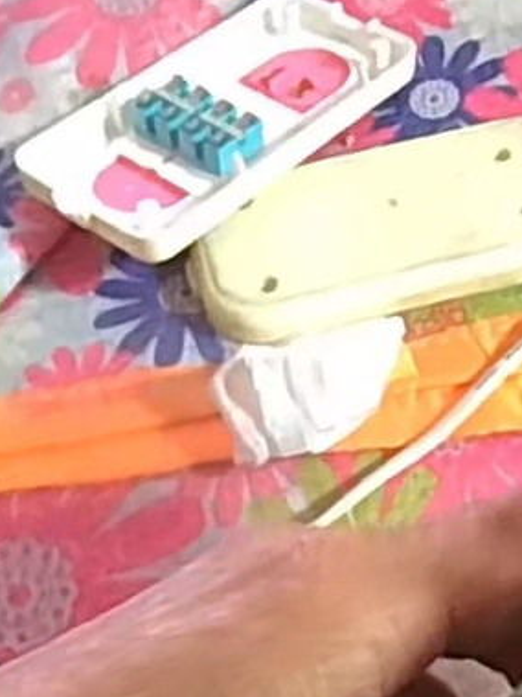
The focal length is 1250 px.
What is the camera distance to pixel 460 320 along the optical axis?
35.6 cm

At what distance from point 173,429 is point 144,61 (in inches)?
5.16

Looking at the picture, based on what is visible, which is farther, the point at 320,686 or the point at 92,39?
the point at 92,39

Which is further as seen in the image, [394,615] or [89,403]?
[89,403]

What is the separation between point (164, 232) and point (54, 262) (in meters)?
0.048

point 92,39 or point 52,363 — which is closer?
point 52,363

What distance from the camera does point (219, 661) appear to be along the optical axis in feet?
0.674

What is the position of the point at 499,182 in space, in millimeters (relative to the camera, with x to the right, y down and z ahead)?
(71, -49, 366)

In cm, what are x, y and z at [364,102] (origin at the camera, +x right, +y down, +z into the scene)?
(3.3, -7.8, 39.5)

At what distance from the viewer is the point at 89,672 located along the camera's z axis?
211mm

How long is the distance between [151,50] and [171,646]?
24.6 centimetres

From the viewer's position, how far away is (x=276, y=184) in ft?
1.233

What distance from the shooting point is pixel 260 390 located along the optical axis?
321 millimetres

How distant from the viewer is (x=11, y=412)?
0.346 metres

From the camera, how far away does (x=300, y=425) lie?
0.322m

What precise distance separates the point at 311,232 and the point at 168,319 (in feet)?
0.159

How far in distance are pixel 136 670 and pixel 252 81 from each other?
0.786 ft

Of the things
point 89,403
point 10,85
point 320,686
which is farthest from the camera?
point 10,85

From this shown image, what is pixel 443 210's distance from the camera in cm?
36.1

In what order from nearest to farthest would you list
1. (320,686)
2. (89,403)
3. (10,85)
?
(320,686)
(89,403)
(10,85)

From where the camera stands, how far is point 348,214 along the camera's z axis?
36.4 cm

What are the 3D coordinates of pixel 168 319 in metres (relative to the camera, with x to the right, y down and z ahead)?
(-0.027, -0.008, 0.362)
